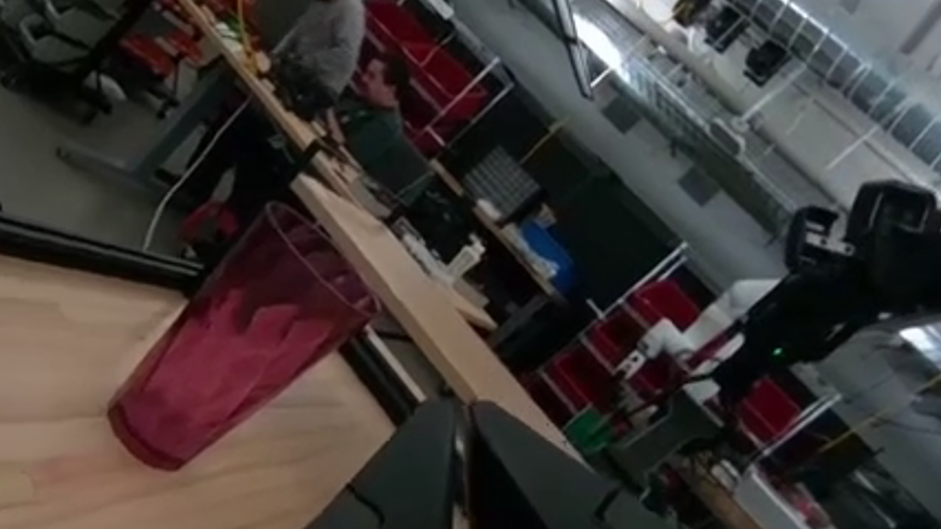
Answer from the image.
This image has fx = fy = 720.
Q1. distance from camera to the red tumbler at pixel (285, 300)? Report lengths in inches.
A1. The camera is 15.3 inches from the red tumbler at pixel (285, 300).

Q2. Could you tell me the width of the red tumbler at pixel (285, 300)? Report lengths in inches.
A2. roughly 2.9 inches

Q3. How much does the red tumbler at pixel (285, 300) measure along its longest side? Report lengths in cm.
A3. Looks like 17.1 centimeters.

